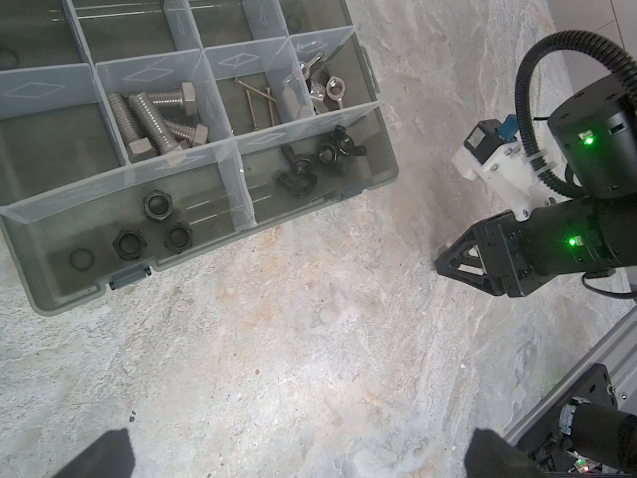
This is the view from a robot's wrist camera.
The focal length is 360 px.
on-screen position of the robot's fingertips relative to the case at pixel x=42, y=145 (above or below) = below
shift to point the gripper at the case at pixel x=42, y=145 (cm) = 18.2 left, 3.0 up
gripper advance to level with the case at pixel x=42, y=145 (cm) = 20.2
